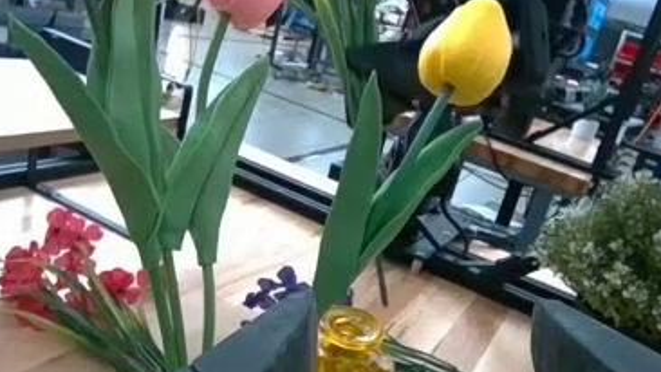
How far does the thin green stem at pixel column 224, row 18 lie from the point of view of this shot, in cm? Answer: ~24.5 centimetres
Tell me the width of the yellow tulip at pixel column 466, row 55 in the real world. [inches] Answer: ~1.5 inches
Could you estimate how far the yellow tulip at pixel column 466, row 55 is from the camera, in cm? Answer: ~21.3 centimetres
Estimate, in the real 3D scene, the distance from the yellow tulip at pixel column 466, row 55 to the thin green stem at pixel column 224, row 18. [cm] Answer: ~10.5 centimetres
